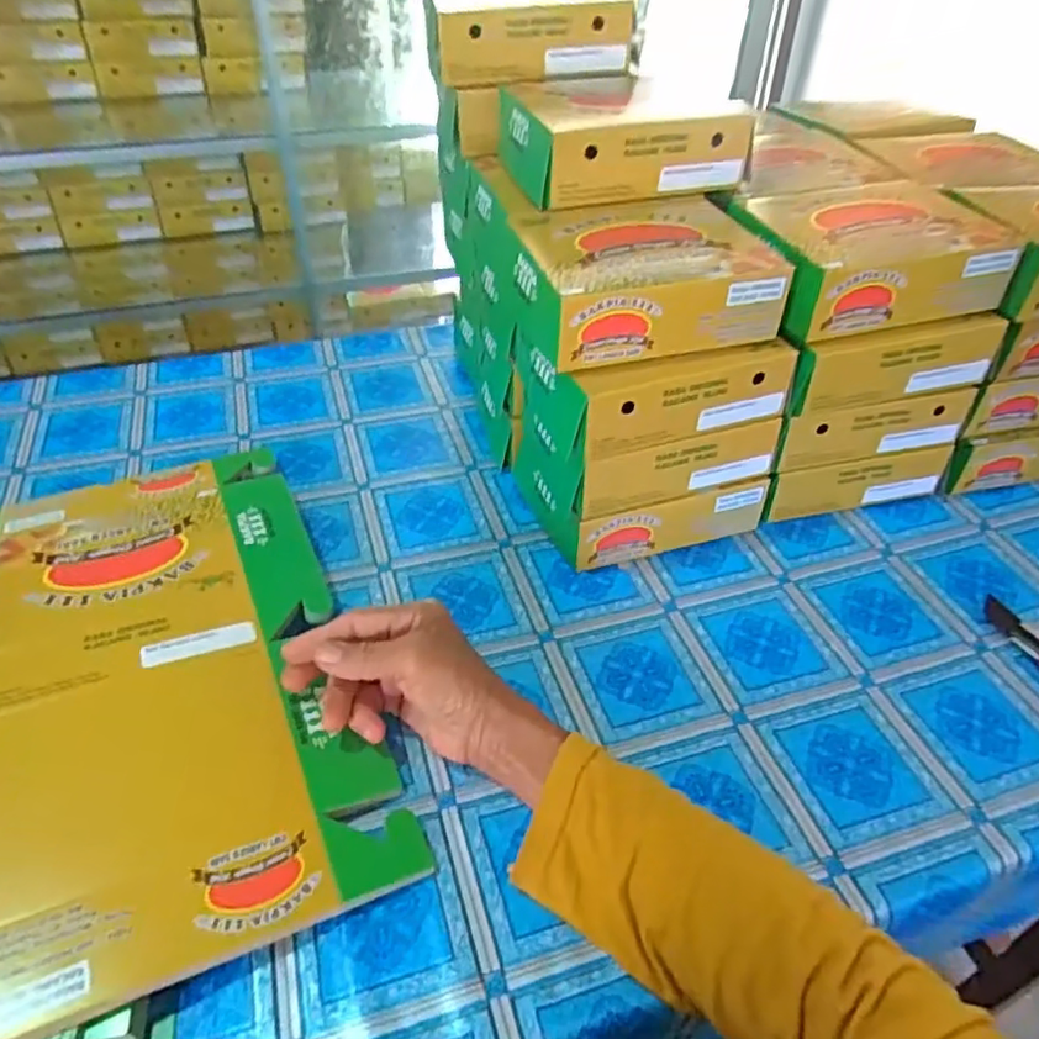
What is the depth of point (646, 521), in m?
0.575
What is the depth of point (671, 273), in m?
0.487
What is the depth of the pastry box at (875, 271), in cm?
54.5
